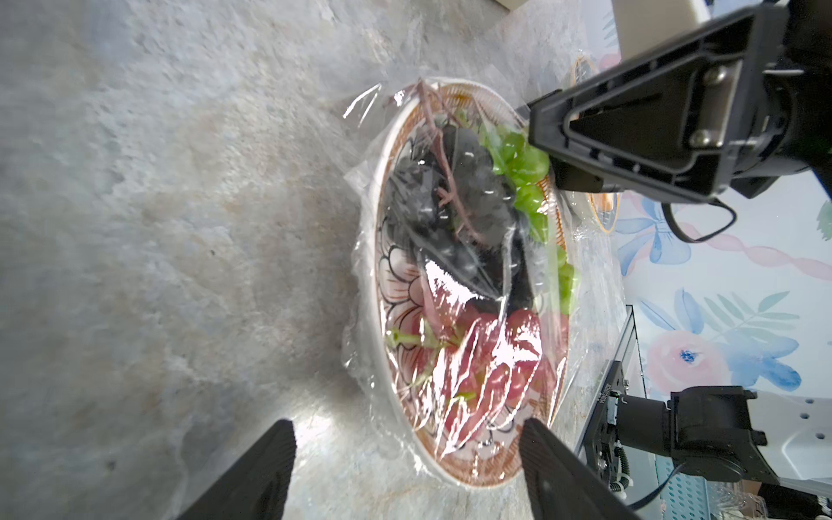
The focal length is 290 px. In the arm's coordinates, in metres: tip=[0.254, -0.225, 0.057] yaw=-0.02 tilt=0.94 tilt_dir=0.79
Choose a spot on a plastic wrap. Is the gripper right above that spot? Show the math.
Plastic wrap: at (460, 354)
Spot straight below the gripper: (339, 400)
Error right in the picture ~ 0.033 m
Error up in the picture ~ 0.019 m
Picture right, in the arm's axes = (cos(yaw), sin(yaw)) = (cos(-0.02), sin(-0.02)) = (1.000, -0.020)
Picture up, in the arm's axes = (-sin(yaw), cos(yaw)) = (0.020, 1.000)
Move = error right * picture right + error up * picture up = 0.033 * (1.000, -0.020) + 0.019 * (0.020, 1.000) = (0.033, 0.018) m
New position = tip + move = (0.254, -0.225) + (0.033, 0.018) = (0.287, -0.207) m
Distance to move = sqrt(0.033**2 + 0.018**2) = 0.038 m
Lined up (within 0.02 m)? 0.038 >= 0.02, so no
